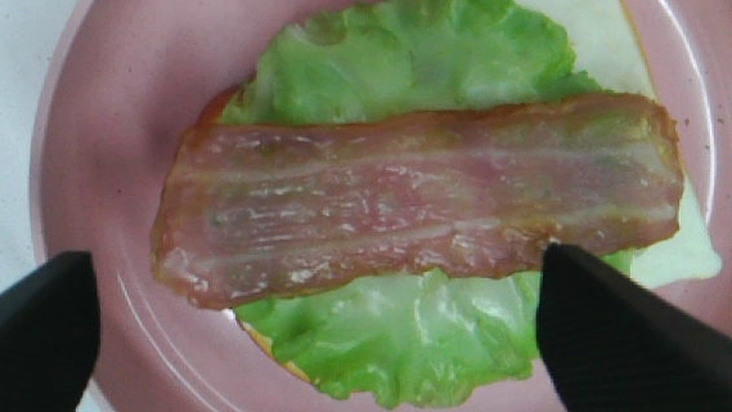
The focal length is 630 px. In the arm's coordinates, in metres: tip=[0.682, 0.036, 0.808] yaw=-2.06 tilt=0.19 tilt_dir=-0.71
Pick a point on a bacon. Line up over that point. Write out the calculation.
Bacon: pixel (273, 211)
Spot straight below the gripper: (309, 236)
Error right in the image ≈ -0.009 m
Error up in the image ≈ 0.006 m
Image right, in the arm's axes = (cos(yaw), sin(yaw)) = (cos(-2.06), sin(-2.06)) = (-0.470, -0.883)
Image up, in the arm's axes = (-sin(yaw), cos(yaw)) = (0.883, -0.470)
Move = error right * image right + error up * image up = -0.009 * (-0.470, -0.883) + 0.006 * (0.883, -0.470) = (0.010, 0.005) m
Target = tip + move = (0.682, 0.036) + (0.010, 0.005) = (0.692, 0.041) m
Length of the move = sqrt(0.010^2 + 0.005^2) = 0.011 m
Lined up before the move (within 0.02 m)? 0.011 < 0.02, so yes
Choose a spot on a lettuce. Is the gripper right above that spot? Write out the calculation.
Lettuce: pixel (416, 340)
Spot straight below the gripper: (309, 236)
Error right in the image ≈ 0.031 m
Error up in the image ≈ -0.035 m
Image right, in the arm's axes = (cos(yaw), sin(yaw)) = (cos(-2.06), sin(-2.06)) = (-0.470, -0.883)
Image up, in the arm's axes = (-sin(yaw), cos(yaw)) = (0.883, -0.470)
Move = error right * image right + error up * image up = 0.031 * (-0.470, -0.883) + (-0.035) * (0.883, -0.470) = (-0.045, -0.011) m
Target = tip + move = (0.682, 0.036) + (-0.045, -0.011) = (0.637, 0.025) m
Length of the move = sqrt((-0.045)^2 + (-0.011)^2) = 0.046 m
Lined up (within 0.02 m)? 0.046 >= 0.02, so no
